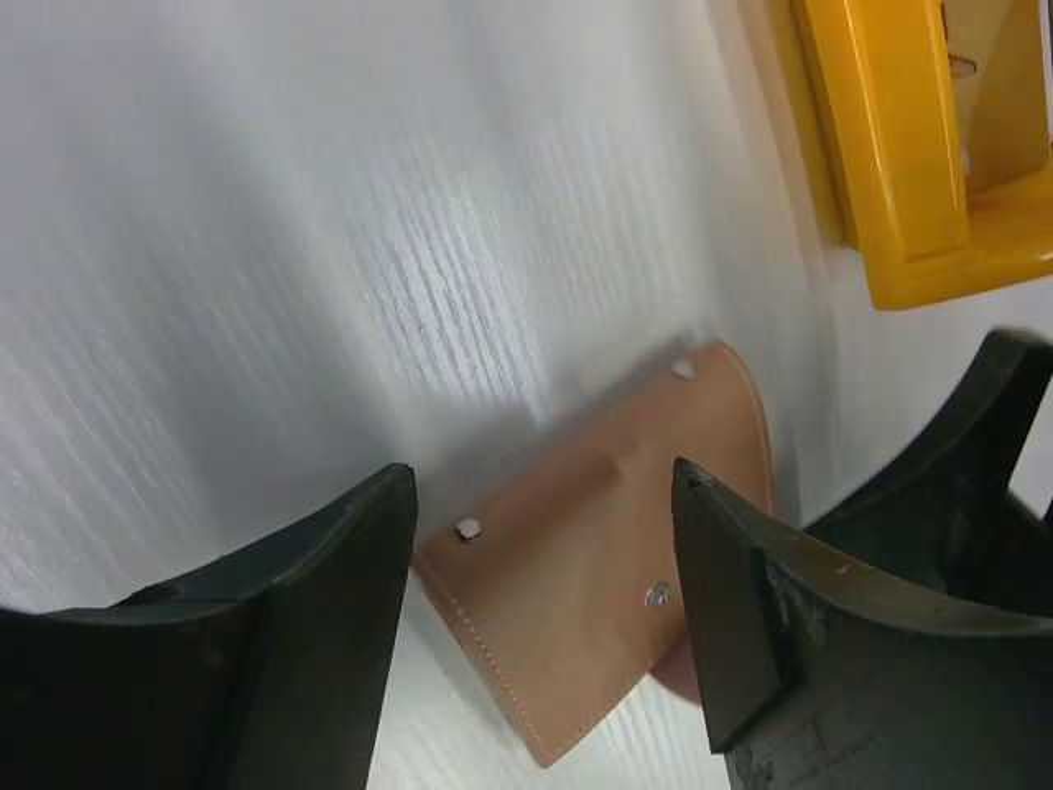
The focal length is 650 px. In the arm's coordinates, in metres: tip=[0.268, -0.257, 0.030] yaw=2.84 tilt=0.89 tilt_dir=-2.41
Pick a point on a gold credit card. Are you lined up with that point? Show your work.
Gold credit card: at (999, 61)
Going straight down, the gripper lands at: (503, 463)
Offset right in the picture ≈ 0.148 m
Offset up in the picture ≈ 0.111 m
Picture right, in the arm's axes = (cos(yaw), sin(yaw)) = (cos(2.84), sin(2.84)) = (-0.955, 0.297)
Picture up, in the arm's axes = (-sin(yaw), cos(yaw)) = (-0.297, -0.955)
Move = offset right × picture right + offset up × picture up = 0.148 × (-0.955, 0.297) + 0.111 × (-0.297, -0.955) = (-0.174, -0.062) m
Goal = tip + move = (0.268, -0.257) + (-0.174, -0.062) = (0.094, -0.319) m
Length of the move = √((-0.174)² + (-0.062)²) = 0.185 m
Lined up (within 0.02 m)? 0.185 ≥ 0.02, so no
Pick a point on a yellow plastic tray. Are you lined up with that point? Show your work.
Yellow plastic tray: at (933, 246)
Going straight down, the gripper lands at: (503, 463)
Offset right in the picture ≈ 0.122 m
Offset up in the picture ≈ 0.057 m
Picture right, in the arm's axes = (cos(yaw), sin(yaw)) = (cos(2.84), sin(2.84)) = (-0.955, 0.297)
Picture up, in the arm's axes = (-sin(yaw), cos(yaw)) = (-0.297, -0.955)
Move = offset right × picture right + offset up × picture up = 0.122 × (-0.955, 0.297) + 0.057 × (-0.297, -0.955) = (-0.133, -0.018) m
Goal = tip + move = (0.268, -0.257) + (-0.133, -0.018) = (0.135, -0.275) m
Length of the move = √((-0.133)² + (-0.018)²) = 0.134 m
Lined up (within 0.02 m)? 0.134 ≥ 0.02, so no
